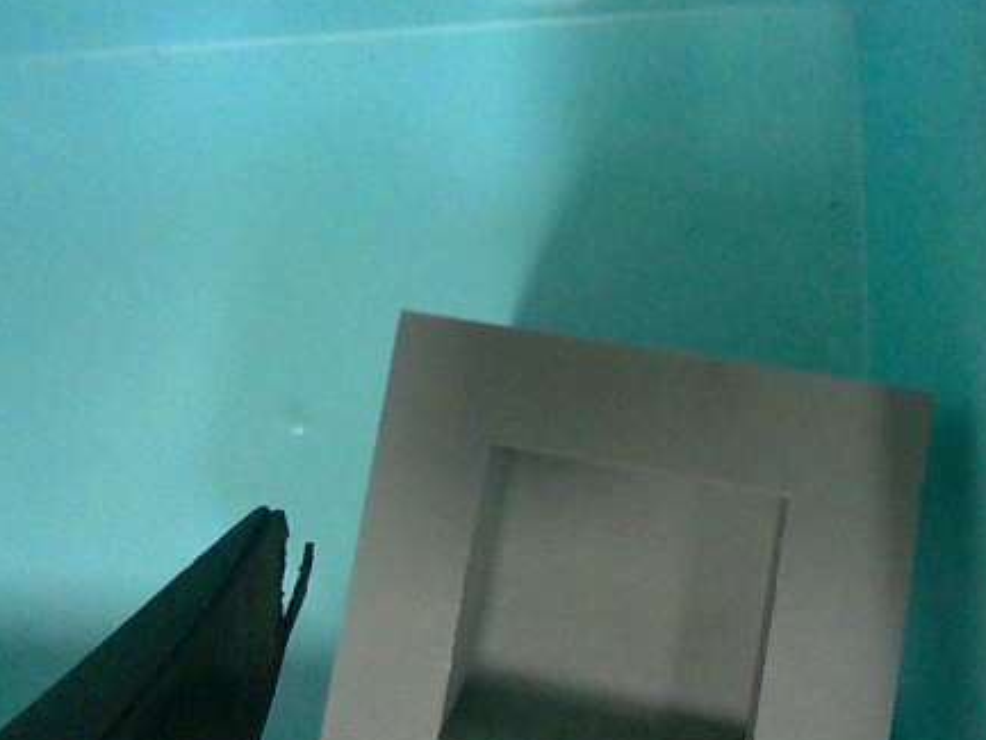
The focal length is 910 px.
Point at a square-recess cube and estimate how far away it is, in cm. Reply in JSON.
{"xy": [627, 602], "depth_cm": 16.1}
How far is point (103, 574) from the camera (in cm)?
25.6
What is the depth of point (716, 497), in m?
0.15
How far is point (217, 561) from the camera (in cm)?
8.8
